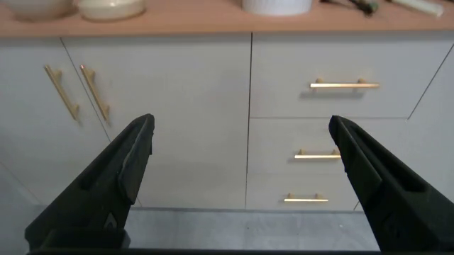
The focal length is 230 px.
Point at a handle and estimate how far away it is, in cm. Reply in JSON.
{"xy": [87, 71], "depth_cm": 46.7}
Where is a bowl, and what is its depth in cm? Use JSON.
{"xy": [112, 13], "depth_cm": 40.7}
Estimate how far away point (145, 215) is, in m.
0.92
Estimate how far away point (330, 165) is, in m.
0.64
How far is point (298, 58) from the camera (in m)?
0.44
